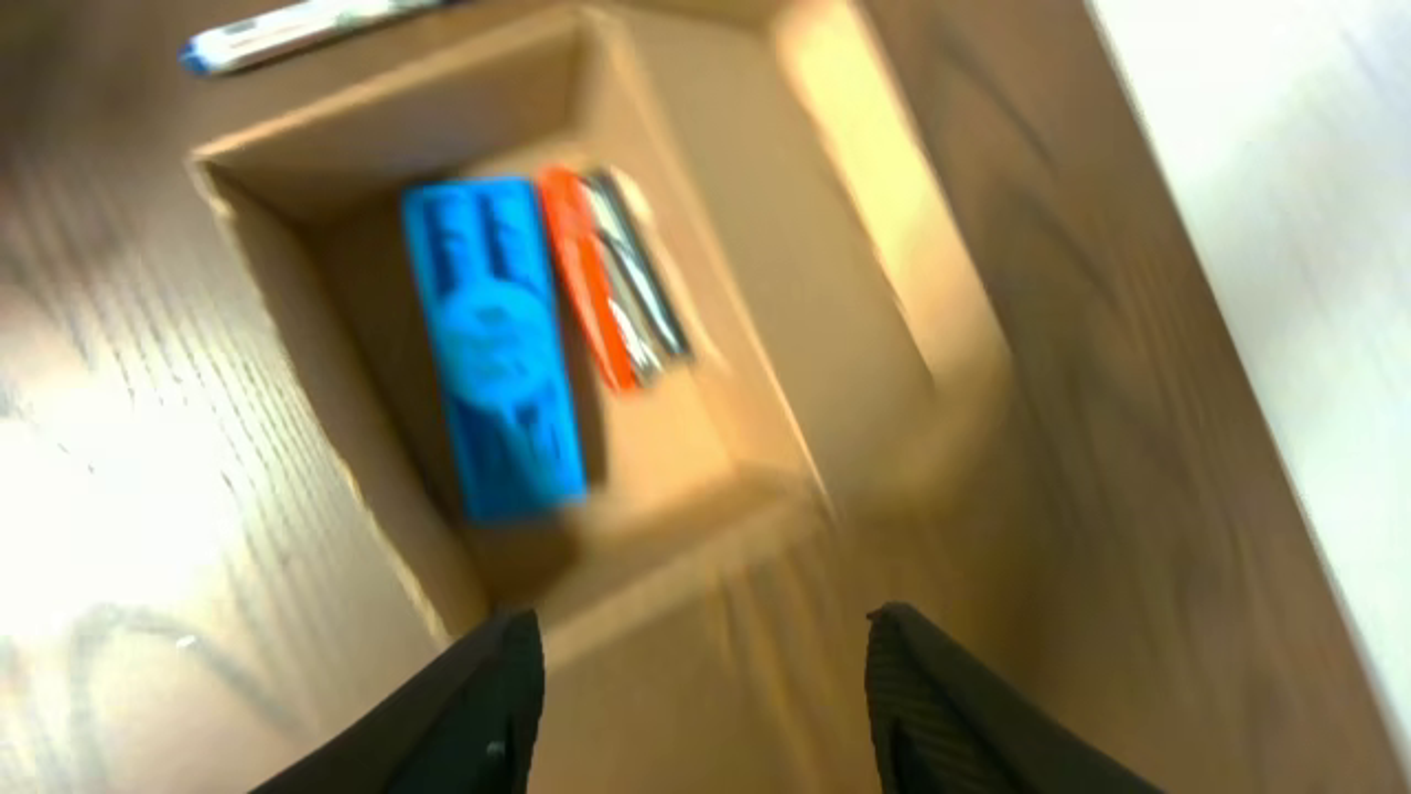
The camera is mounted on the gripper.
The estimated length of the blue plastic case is 14.9 centimeters.
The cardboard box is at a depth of 27.4 centimeters.
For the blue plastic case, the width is 5.1 centimeters.
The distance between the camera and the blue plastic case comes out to 30.5 centimeters.
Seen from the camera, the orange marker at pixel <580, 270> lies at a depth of 31.8 centimeters.
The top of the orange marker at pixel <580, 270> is 2.1 centimeters above the tabletop.
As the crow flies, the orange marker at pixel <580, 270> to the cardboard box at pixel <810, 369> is 11.4 centimeters.
